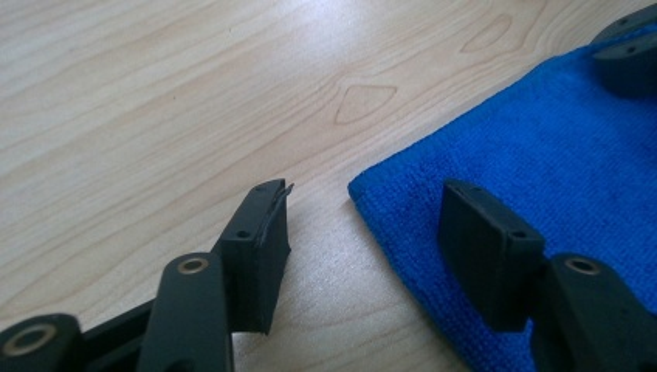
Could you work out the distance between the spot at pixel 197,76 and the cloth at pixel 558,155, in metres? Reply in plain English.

About 0.137 m, straight-line.

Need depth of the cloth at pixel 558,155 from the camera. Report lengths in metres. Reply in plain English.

Roughly 0.106 m from the viewpoint.

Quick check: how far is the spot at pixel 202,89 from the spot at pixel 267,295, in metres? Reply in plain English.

Approximately 0.097 m.

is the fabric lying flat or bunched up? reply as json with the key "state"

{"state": "lying flat"}

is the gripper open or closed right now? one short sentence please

the gripper is open.

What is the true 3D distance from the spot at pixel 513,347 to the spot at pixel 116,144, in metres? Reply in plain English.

About 0.143 m.

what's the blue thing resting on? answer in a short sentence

the blue cloth is on a light wood-grain surface.

